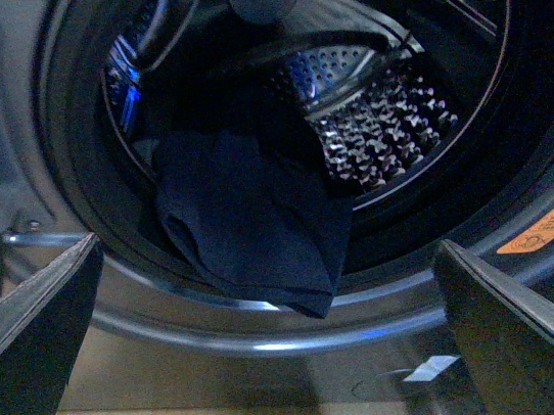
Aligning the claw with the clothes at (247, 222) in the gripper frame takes 1 centimetre to the right and 17 centimetres down.
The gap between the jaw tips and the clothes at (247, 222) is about 30 centimetres.
